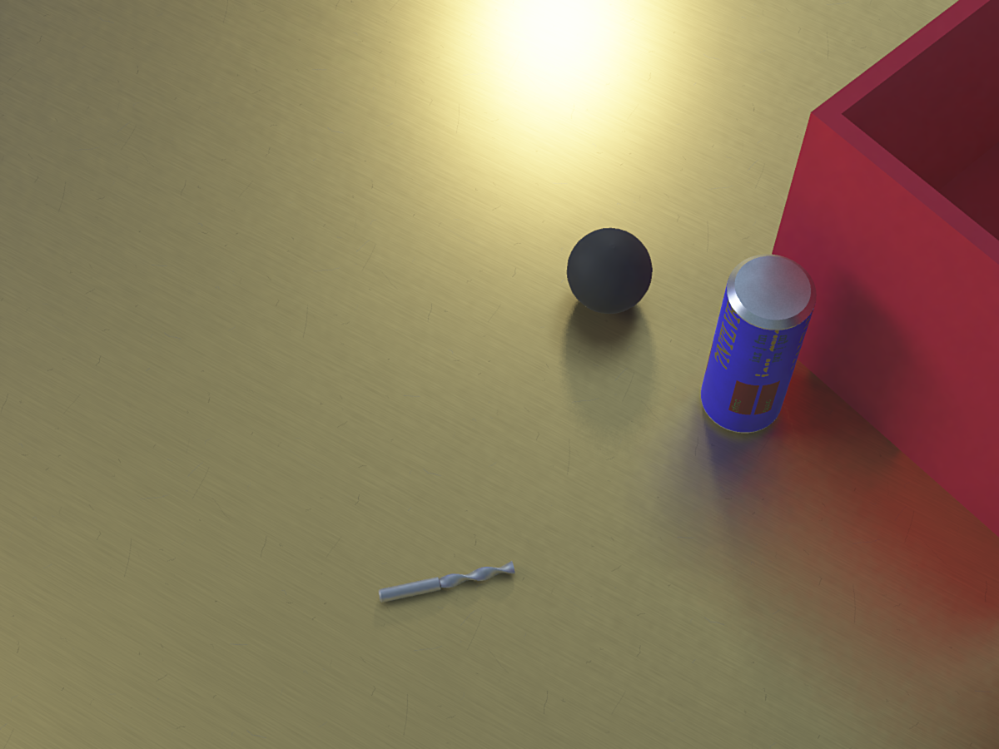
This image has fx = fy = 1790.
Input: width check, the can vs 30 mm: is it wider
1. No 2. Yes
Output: 2
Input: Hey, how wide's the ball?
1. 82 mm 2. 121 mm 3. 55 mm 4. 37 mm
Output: 3
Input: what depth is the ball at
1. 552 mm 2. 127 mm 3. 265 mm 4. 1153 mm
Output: 4
